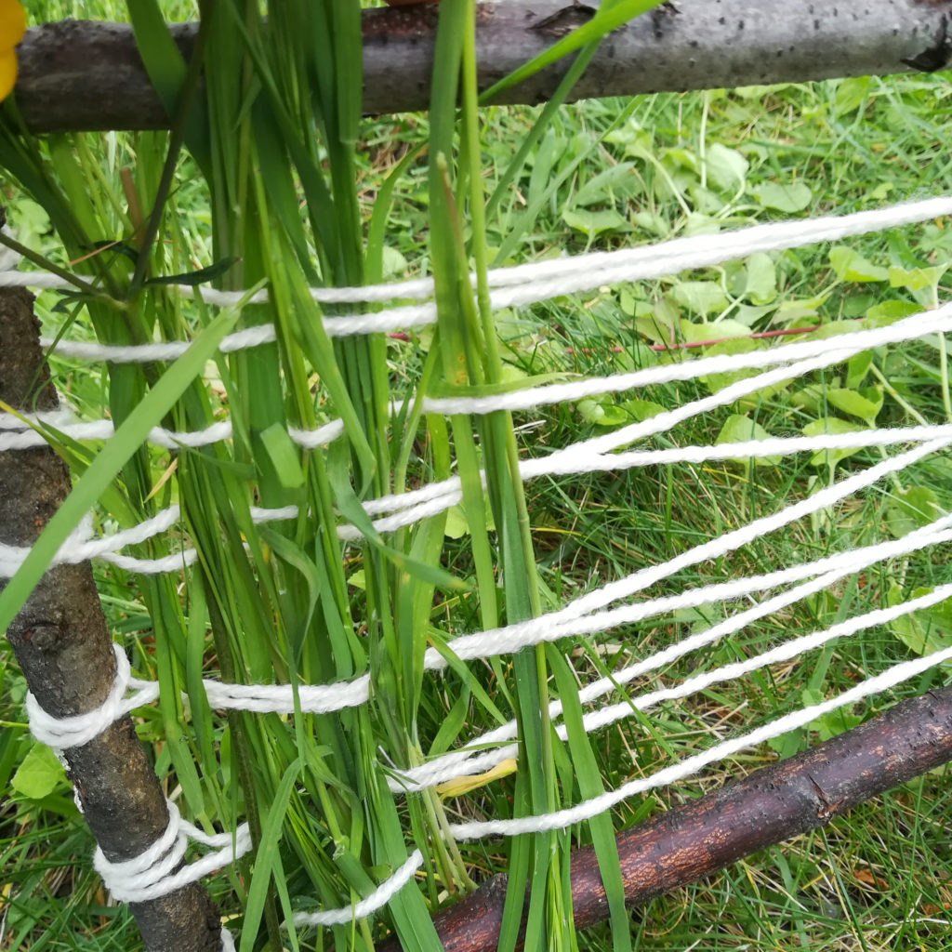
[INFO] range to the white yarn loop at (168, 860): 32 centimeters
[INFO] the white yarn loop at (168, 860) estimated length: 4 centimeters
